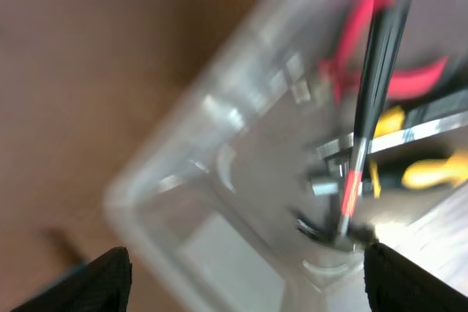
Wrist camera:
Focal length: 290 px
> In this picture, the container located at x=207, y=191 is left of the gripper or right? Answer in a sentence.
The side of the gripper that the container located at x=207, y=191 is on is the left.
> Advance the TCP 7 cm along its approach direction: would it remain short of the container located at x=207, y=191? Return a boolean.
true
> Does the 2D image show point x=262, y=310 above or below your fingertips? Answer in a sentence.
Point x=262, y=310 appears below the fingertips in the 2D image.
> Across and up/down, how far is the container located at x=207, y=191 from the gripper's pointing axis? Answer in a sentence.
In the end effector's frame, pointing the fingers straight at the container located at x=207, y=191 calls for a shift of 4.5 cm to the left and 6.8 cm down.
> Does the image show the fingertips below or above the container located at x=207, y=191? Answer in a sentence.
The fingertips appear below the container located at x=207, y=191 in the image.
